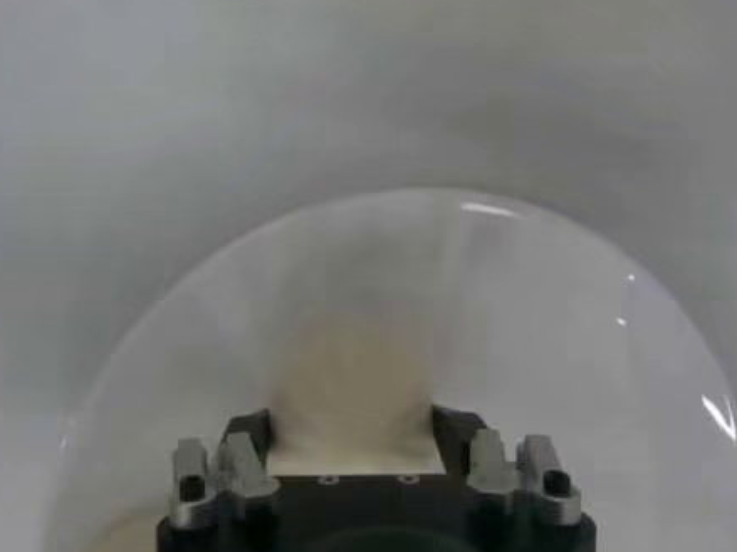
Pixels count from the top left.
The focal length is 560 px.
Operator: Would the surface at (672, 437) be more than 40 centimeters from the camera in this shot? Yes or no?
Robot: No.
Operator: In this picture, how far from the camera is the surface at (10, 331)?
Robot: 22.0 centimeters.
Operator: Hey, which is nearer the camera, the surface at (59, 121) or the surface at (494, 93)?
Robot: The surface at (59, 121).
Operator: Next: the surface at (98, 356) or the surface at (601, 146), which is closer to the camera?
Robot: The surface at (98, 356).
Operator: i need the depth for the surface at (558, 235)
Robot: 24.8 centimeters.
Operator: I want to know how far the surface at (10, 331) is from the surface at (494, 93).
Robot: 23.7 centimeters.
